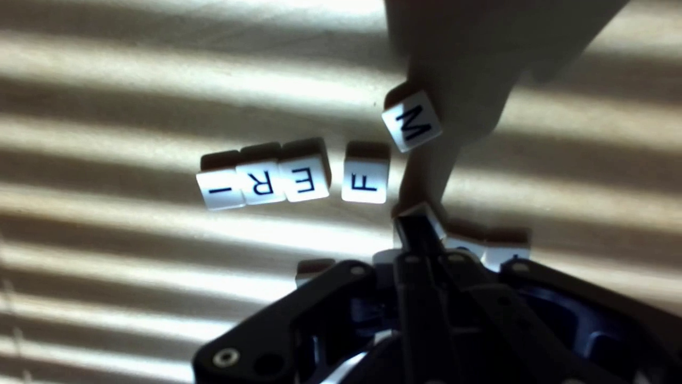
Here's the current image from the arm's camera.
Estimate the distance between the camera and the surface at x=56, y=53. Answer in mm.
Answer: 158
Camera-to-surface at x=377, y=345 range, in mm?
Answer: 94
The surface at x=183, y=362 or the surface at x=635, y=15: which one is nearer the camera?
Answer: surface at x=635, y=15
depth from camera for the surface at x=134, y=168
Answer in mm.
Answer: 175
